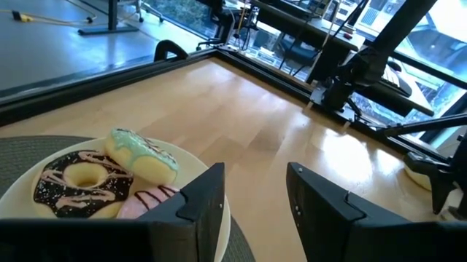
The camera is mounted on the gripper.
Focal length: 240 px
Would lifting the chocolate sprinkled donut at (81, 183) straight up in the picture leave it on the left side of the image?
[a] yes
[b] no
[a]
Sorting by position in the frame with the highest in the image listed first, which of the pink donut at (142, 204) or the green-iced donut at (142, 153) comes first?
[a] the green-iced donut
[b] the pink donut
[a]
